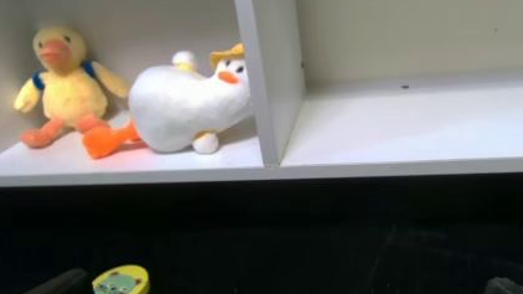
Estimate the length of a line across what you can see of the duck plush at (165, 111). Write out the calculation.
Real size ≈ 7.5 cm
Endpoints: (159, 66), (171, 150)
Size in pixels = sqrt((171 - 159)^2 + (150 - 66)^2) = 85 px
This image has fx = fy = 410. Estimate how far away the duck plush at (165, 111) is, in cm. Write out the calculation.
Depth = focal length * real size / size in pixels = 410 * 7.5 / 85 = 36.2 cm
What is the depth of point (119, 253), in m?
0.399
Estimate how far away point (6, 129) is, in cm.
42.1
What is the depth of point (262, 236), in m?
0.392
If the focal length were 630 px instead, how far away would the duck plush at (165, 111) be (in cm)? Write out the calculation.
Depth = focal length * real size / size in pixels = 630 * 7.5 / 85 = 55.6 cm
